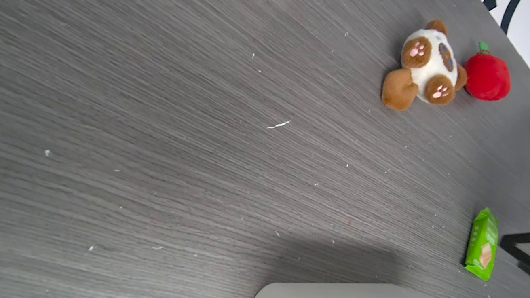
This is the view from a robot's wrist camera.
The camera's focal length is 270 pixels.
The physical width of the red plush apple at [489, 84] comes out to 0.067m.
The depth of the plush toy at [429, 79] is 0.287m.
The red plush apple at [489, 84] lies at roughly 0.355m from the camera.
